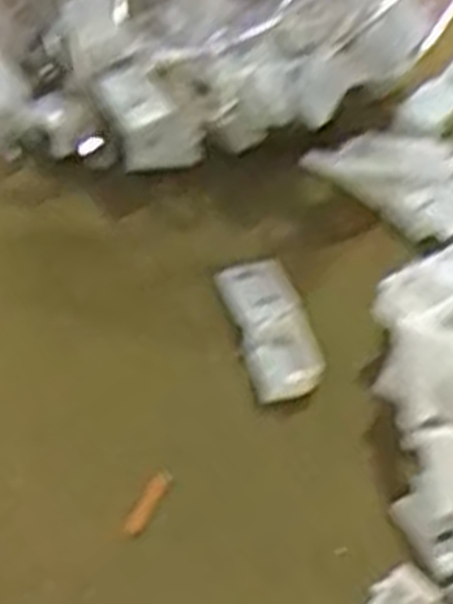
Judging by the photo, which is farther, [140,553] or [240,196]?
[240,196]

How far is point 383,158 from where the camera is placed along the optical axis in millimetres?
434

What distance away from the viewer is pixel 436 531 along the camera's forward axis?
0.346m

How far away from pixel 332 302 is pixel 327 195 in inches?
1.96

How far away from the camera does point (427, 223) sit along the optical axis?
16.83 inches

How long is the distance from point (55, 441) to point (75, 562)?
1.65 inches

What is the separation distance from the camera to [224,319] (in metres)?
0.399

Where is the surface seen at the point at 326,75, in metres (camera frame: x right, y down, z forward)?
(0.037, -0.085, 0.434)

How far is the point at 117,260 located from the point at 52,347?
0.045 m

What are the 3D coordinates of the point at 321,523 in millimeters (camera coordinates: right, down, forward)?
(28, 67, 353)

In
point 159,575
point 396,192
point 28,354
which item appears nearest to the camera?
point 159,575

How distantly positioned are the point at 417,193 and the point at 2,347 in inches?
6.35

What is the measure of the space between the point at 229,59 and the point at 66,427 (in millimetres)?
145

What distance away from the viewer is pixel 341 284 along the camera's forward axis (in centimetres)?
41.4

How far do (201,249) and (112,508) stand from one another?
109mm

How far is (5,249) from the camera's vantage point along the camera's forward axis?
0.416 m

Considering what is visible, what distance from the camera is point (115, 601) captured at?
1.102 feet

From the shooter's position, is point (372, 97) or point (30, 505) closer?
point (30, 505)

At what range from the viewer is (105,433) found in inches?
14.55

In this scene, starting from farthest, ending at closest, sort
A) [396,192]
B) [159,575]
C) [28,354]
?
[396,192] > [28,354] > [159,575]

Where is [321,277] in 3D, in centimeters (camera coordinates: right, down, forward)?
(3.4, -0.9, 41.7)

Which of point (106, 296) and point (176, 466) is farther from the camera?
point (106, 296)

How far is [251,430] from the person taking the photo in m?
0.374
